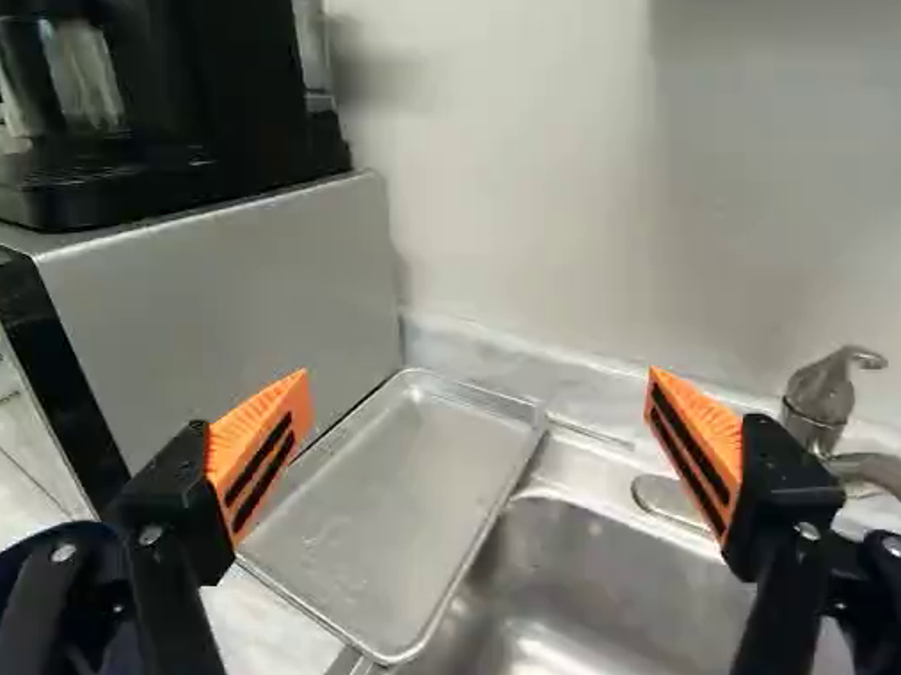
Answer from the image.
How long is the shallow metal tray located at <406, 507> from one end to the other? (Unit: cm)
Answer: 32.4
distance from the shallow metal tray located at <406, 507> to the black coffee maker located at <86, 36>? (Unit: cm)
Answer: 56.1
